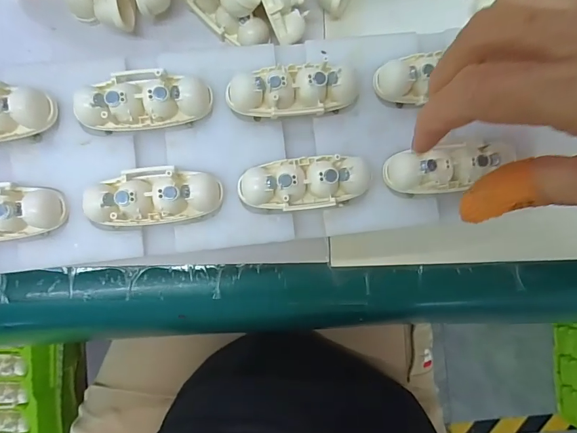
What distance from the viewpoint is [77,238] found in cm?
19.4

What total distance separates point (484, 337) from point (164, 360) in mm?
994

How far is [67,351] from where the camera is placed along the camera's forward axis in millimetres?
462

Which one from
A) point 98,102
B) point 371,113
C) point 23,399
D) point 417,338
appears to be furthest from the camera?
point 23,399

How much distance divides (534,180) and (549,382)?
3.916ft

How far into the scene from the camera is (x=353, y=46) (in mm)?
208

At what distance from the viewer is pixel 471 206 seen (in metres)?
0.174

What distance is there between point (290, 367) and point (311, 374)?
0.76 inches

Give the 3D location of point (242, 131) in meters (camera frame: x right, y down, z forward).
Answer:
(-0.023, -0.042, 0.202)

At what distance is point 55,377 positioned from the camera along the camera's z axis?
1.463ft

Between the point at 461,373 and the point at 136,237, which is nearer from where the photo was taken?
the point at 136,237

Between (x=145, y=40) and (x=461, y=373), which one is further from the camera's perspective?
(x=461, y=373)

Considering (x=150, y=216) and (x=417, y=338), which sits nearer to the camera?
(x=150, y=216)

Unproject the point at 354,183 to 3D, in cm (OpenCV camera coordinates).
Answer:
(3.1, -1.6, 19.1)

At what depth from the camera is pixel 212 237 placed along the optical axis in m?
0.198

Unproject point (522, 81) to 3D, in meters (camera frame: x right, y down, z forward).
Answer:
(0.070, -0.040, 0.121)

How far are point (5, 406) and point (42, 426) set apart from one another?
1.86 inches

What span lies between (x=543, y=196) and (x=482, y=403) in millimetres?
1142

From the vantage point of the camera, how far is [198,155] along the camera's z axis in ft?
0.659

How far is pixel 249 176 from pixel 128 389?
0.248 meters

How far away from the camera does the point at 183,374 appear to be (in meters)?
0.335

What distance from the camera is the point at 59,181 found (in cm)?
19.3

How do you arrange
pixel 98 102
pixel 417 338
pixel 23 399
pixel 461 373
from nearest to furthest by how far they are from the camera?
pixel 98 102
pixel 417 338
pixel 23 399
pixel 461 373
